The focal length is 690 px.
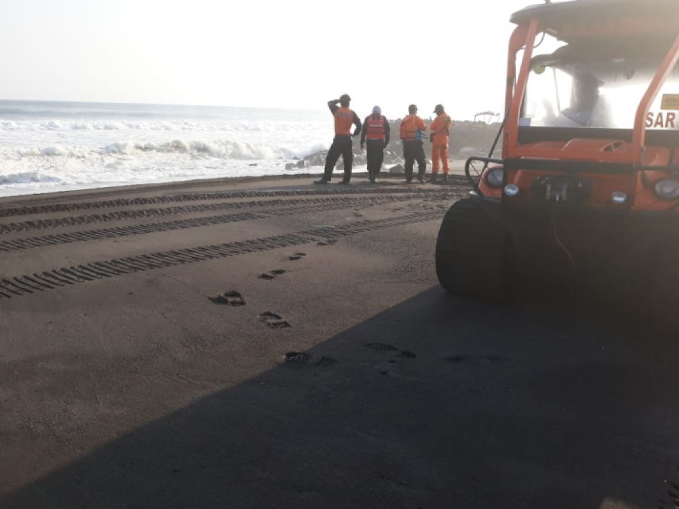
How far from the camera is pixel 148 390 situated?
3.81 m

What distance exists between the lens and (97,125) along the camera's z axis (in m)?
43.4

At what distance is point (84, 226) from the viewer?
8354 mm

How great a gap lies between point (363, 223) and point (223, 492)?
21.6ft

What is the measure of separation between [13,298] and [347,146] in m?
9.13

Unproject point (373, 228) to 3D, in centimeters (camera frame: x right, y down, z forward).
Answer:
(43, -34, 889)

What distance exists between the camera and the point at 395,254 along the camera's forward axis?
24.3 feet

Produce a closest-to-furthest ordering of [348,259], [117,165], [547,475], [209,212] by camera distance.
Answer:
[547,475] → [348,259] → [209,212] → [117,165]

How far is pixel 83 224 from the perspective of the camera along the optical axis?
27.9 feet

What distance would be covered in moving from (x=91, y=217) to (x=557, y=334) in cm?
630

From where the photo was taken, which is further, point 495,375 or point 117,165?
point 117,165

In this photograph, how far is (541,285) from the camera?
5569 millimetres

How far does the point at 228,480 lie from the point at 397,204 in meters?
8.46

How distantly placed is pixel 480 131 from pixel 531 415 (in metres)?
26.8

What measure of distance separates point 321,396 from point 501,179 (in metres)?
2.38

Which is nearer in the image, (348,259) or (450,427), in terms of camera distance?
(450,427)

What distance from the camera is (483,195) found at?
5.19 m

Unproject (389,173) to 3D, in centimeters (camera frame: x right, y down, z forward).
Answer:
(120, -193, 1645)

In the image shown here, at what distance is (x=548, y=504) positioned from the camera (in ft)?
9.11

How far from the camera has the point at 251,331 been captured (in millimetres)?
4803

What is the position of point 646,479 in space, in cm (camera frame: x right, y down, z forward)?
(133, 98, 297)

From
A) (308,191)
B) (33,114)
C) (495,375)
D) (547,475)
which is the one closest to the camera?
(547,475)

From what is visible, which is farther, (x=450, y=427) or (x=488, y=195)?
(x=488, y=195)
